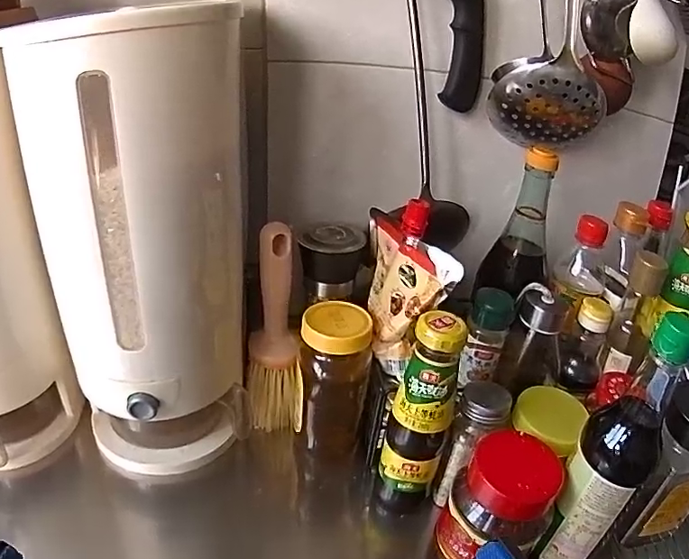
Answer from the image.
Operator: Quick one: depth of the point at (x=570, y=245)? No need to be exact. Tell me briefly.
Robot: Approximately 60 cm.
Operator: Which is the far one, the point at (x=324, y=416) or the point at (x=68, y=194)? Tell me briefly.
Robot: Looks like the point at (x=324, y=416).
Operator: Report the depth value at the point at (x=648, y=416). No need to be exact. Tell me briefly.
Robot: 34 cm from the camera.
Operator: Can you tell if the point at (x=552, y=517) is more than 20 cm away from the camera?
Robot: yep
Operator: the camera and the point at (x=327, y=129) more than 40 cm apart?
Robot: yep
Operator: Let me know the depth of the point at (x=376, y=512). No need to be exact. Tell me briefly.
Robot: It's roughly 46 cm from the lens.
